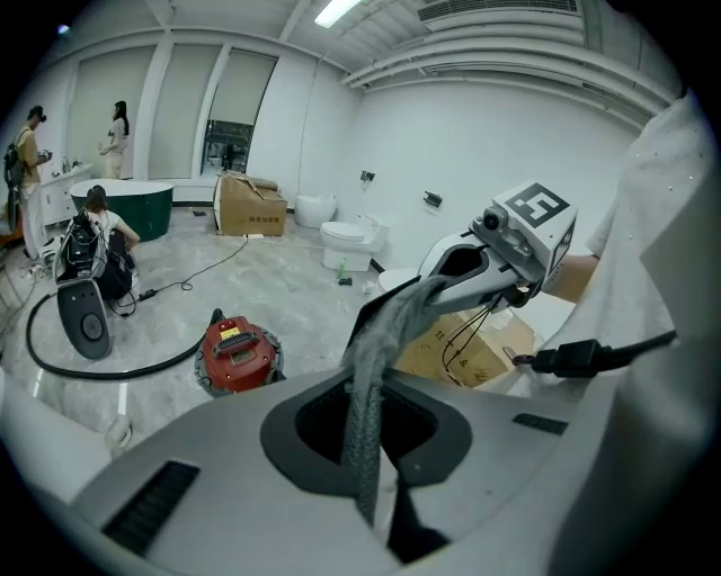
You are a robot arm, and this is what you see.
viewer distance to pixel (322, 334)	115 cm
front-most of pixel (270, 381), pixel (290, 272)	pixel (270, 381)
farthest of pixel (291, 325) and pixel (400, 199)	pixel (400, 199)
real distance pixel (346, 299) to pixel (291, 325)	58 cm
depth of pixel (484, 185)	116 cm
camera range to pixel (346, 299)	155 cm
